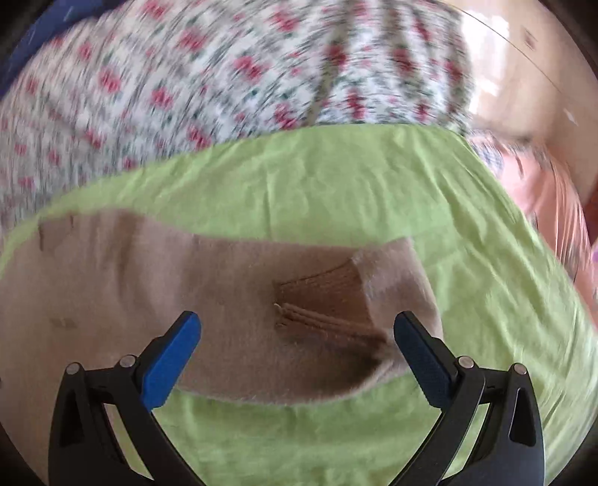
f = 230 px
Question: Could you work out the distance between point x=270, y=209 and the green sheet at x=336, y=187?
Answer: 7.9 centimetres

Question: From the camera, how far is the green sheet at x=336, y=187?
Answer: 24.9 centimetres

Question: Can you tell if point x=248, y=180 is closer to the camera than point x=416, y=105?
Answer: yes

Question: How do point x=190, y=122 and point x=444, y=260 compare, which is closer to the camera?
Answer: point x=444, y=260

Question: How far is point x=444, y=260 away from point x=190, y=122?
Answer: 39.5 centimetres

Question: Check whether the distance from the camera to point x=284, y=146 exceeds 20 centimetres.
Answer: yes

Question: does point x=270, y=209 sit closer to the lens than point x=316, y=84 does
Answer: yes

